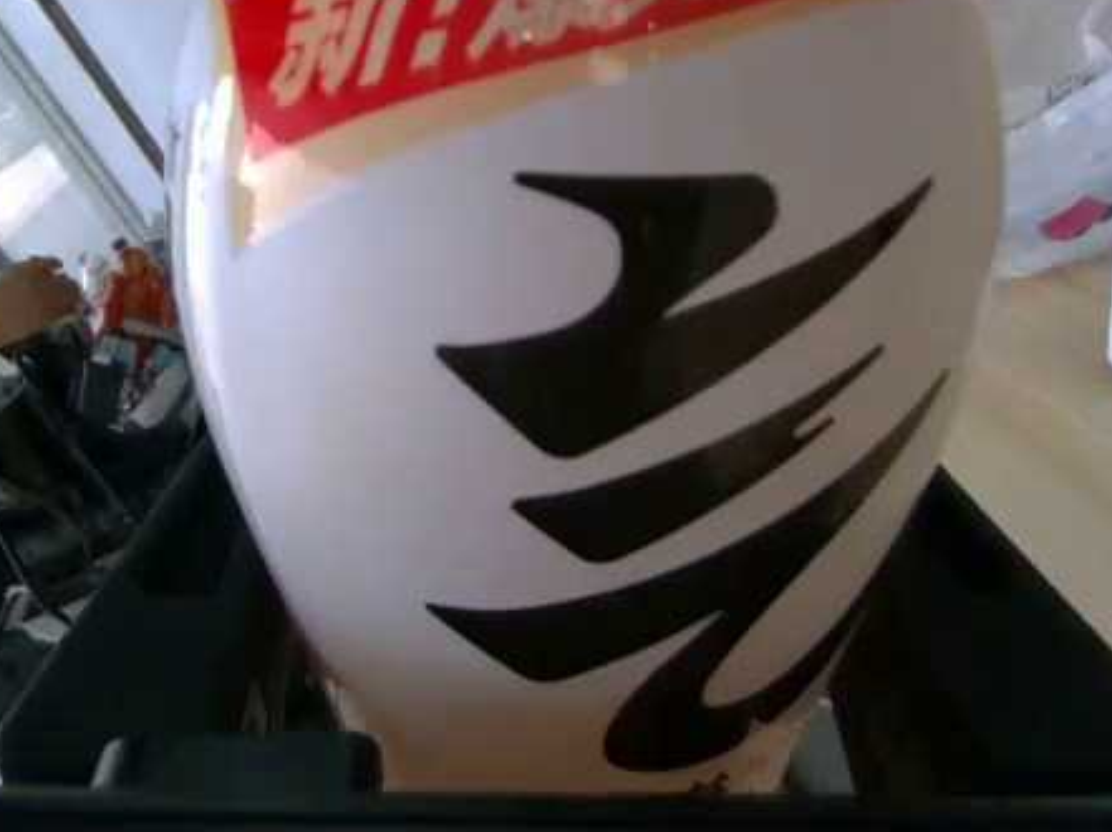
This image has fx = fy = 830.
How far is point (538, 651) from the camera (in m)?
0.071
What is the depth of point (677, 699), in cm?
7.5
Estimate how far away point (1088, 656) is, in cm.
7.2
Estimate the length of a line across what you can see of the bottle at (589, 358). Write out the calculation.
Actual size ≈ 6.2 cm
Edge pixels: (192, 358), (964, 358)
Apparent size = 964 - 192 = 772 px
